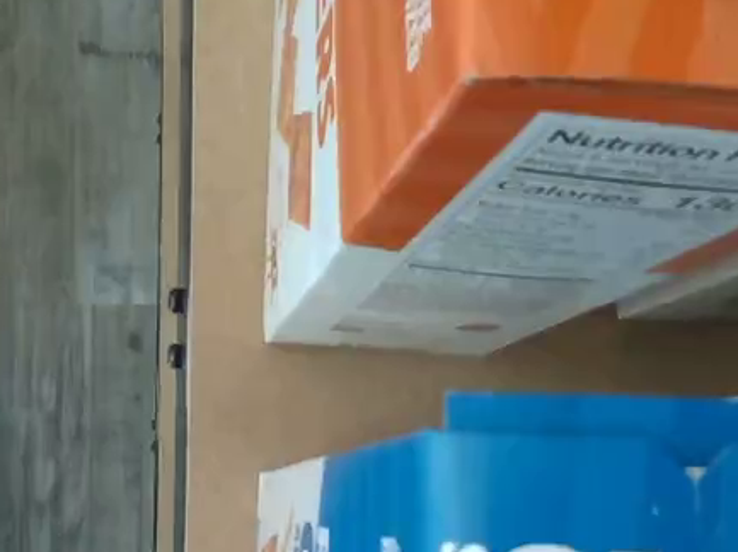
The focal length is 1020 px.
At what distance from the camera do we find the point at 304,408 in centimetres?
31.7

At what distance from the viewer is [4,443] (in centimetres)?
97.0

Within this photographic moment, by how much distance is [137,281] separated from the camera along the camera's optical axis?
1.031 meters

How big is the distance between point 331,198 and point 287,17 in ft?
0.317

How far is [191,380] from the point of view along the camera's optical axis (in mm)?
312

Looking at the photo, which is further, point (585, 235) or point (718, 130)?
point (585, 235)

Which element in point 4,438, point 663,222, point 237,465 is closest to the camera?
point 663,222

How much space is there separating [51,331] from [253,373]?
740 mm

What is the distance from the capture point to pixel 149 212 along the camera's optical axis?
104.9 cm

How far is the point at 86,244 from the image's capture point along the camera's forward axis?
3.374 ft

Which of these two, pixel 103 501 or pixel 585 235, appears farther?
pixel 103 501

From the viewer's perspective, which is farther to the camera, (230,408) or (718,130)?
(230,408)

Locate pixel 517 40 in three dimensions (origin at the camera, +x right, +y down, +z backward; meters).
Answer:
(0.017, -0.027, -0.121)

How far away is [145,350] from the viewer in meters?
1.019

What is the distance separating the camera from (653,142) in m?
0.137

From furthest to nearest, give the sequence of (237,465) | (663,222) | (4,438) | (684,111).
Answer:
(4,438)
(237,465)
(663,222)
(684,111)

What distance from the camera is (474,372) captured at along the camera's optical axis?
1.082 ft

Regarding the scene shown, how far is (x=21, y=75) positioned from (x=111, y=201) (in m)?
0.157

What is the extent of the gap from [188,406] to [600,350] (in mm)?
135

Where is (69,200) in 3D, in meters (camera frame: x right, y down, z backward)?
(-0.302, -0.076, -1.034)

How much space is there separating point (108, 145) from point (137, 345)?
0.208 meters

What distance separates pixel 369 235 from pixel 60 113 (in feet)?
3.056

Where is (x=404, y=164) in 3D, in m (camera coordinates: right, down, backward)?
(0.005, -0.016, -0.151)
